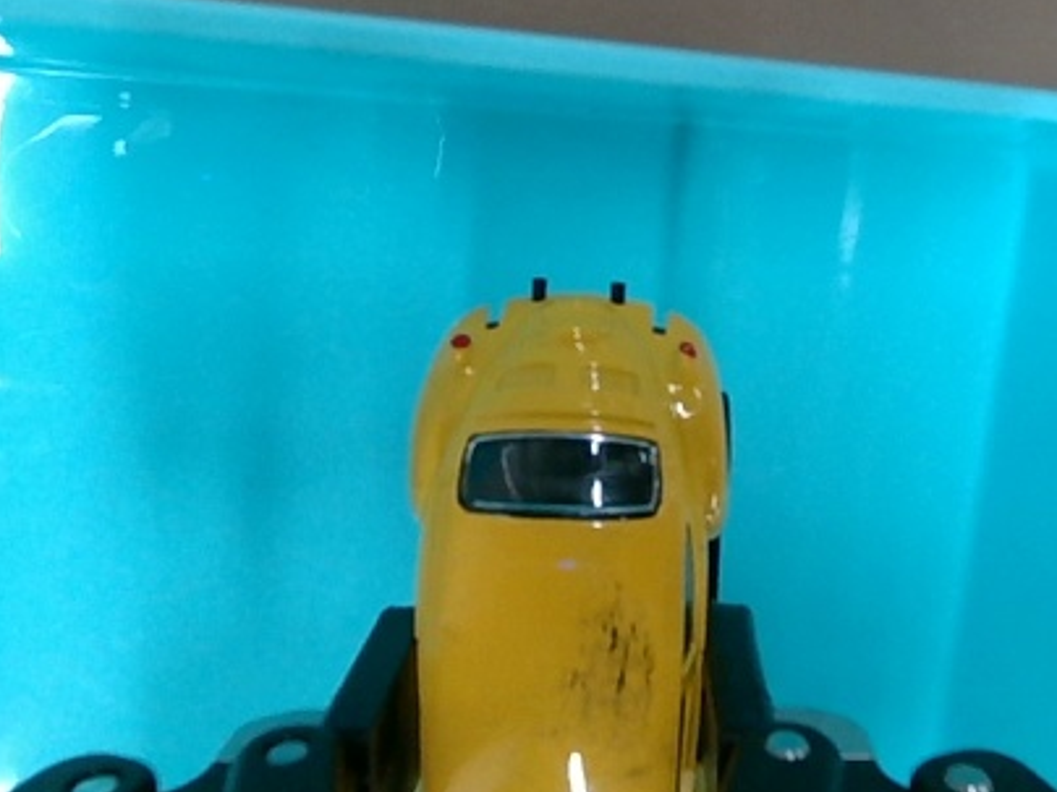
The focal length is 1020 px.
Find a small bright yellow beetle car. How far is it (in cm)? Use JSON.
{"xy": [569, 633], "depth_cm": 12.7}
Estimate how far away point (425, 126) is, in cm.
20.7
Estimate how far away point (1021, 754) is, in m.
0.278
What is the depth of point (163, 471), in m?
0.205
